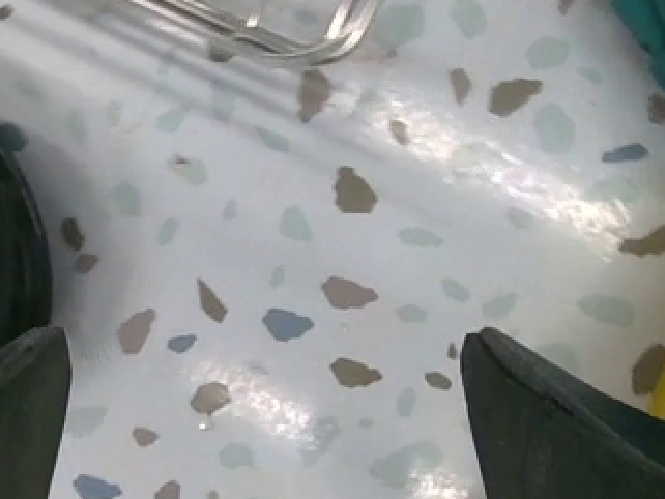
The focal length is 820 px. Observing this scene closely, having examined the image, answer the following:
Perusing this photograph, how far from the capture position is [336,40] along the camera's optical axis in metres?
0.311

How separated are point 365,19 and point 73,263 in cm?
14.9

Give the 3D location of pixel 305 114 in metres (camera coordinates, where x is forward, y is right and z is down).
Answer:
(0.313, -0.011, -0.052)

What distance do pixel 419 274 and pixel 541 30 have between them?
0.332ft

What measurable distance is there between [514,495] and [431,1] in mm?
228

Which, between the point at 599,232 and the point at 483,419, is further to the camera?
the point at 599,232

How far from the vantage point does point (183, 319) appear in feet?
1.043

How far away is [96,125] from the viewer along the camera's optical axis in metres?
0.316

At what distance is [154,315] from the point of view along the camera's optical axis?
318 millimetres

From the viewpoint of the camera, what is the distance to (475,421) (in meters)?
0.144

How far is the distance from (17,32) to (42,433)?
234 millimetres

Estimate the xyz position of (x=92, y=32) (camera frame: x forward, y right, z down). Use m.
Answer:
(0.315, -0.095, -0.086)

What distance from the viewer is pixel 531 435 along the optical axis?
0.371 feet

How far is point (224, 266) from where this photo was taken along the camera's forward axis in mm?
316

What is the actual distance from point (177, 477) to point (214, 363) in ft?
0.159

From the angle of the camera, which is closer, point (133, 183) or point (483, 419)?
point (483, 419)

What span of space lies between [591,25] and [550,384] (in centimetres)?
22.7

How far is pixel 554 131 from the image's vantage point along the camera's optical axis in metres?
0.309

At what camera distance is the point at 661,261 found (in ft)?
1.016

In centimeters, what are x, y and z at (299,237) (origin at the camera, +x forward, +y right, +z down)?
(31.5, -1.3, -0.5)

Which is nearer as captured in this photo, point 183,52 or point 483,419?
point 483,419
